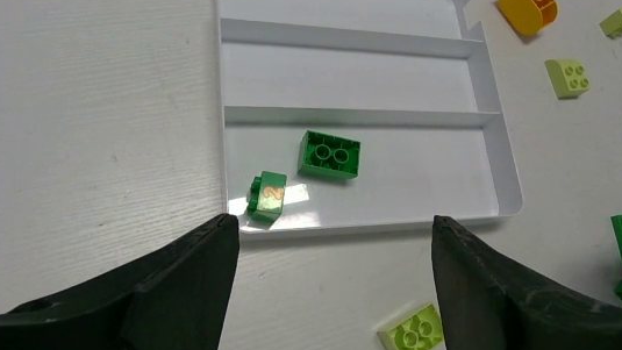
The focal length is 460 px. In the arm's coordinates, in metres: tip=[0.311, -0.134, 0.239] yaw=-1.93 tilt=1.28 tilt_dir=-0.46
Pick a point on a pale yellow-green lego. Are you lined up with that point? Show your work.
Pale yellow-green lego: pixel (412, 334)
Going straight down, the gripper lands at: (243, 299)
Error right in the image ≈ 0.133 m
Error up in the image ≈ -0.023 m
Image right, in the arm's axes = (cos(yaw), sin(yaw)) = (cos(-1.93), sin(-1.93)) = (-0.352, -0.936)
Image up, in the arm's axes = (-sin(yaw), cos(yaw)) = (0.936, -0.352)
Move = error right * image right + error up * image up = 0.133 * (-0.352, -0.936) + (-0.023) * (0.936, -0.352) = (-0.068, -0.116) m
New position = tip + move = (0.311, -0.134) + (-0.068, -0.116) = (0.243, -0.250) m
Length of the move = sqrt((-0.068)^2 + (-0.116)^2) = 0.134 m
Lined up (within 0.02 m)? 0.134 >= 0.02, so no
